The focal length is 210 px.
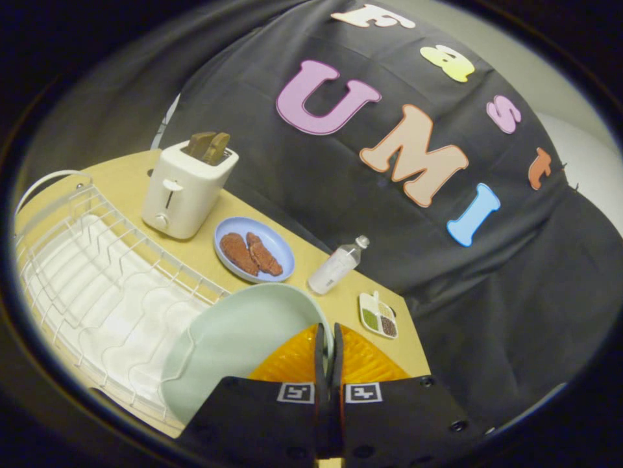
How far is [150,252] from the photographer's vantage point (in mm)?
308

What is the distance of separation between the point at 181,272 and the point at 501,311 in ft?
4.009

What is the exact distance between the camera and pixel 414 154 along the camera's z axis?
2.124 ft

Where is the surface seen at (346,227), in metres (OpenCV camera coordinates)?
(0.132, -0.027, 0.794)

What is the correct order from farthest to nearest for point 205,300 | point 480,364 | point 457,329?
1. point 457,329
2. point 480,364
3. point 205,300

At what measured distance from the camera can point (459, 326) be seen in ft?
2.574

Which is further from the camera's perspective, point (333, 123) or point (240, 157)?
point (240, 157)

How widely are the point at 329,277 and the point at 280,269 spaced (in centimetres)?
11.7

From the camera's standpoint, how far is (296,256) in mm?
608

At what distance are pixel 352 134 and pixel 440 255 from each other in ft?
2.193

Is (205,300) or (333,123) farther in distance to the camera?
(333,123)

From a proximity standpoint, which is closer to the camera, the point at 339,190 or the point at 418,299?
the point at 339,190

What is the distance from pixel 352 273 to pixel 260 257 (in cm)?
36.1

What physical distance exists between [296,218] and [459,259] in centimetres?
74.6

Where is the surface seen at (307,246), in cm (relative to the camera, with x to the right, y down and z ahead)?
(-1.2, 4.7, 68.5)

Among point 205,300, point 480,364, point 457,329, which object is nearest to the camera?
point 205,300

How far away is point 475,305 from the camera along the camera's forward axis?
781mm

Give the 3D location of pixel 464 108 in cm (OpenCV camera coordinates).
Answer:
(58.1, -58.7, 52.2)

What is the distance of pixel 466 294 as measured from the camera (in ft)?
2.765

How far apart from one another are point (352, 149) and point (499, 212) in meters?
0.737

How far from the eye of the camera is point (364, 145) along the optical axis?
2.155 ft

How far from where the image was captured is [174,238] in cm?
38.6

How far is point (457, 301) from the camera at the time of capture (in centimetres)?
86.1
